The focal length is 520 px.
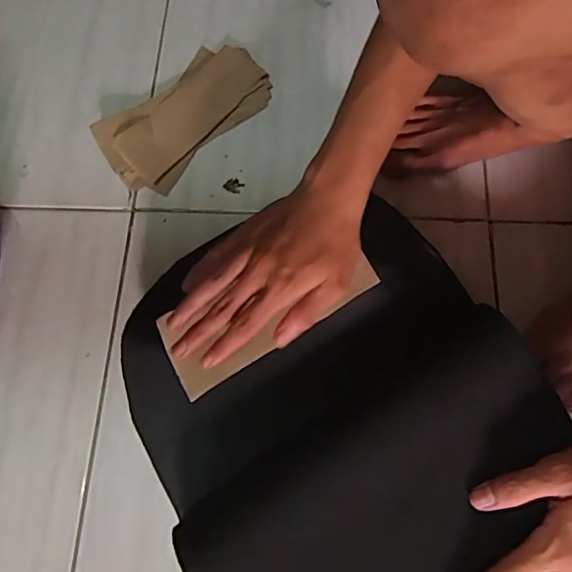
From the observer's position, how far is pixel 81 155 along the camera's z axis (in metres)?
0.61

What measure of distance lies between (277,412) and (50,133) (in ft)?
1.44

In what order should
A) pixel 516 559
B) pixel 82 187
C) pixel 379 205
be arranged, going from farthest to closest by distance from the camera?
1. pixel 82 187
2. pixel 379 205
3. pixel 516 559

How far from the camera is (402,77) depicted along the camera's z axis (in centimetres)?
38.8

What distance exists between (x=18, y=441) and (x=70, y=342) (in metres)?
0.10

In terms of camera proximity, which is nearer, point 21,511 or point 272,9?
point 21,511

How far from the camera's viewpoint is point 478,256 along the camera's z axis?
55.9 centimetres

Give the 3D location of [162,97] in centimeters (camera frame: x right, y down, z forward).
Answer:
(-15.2, -23.4, 60.5)

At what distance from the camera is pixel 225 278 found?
0.41m

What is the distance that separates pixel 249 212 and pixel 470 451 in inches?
12.59

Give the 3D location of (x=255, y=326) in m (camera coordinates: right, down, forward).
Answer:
(-0.024, 0.027, 0.416)

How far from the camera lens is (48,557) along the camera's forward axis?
0.53 m

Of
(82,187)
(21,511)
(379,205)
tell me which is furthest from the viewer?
(82,187)

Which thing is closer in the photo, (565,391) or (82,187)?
(565,391)

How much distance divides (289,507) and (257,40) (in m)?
0.52

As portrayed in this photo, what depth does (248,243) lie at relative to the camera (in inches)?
16.48

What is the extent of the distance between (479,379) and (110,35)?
602 millimetres

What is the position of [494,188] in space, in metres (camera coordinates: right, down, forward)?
(0.231, -0.111, 0.556)

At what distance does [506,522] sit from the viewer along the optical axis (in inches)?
15.54

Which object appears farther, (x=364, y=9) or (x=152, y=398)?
(x=364, y=9)

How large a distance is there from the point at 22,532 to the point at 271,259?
36.6 cm

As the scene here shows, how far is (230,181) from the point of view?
589 millimetres

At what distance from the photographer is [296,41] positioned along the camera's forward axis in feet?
2.04
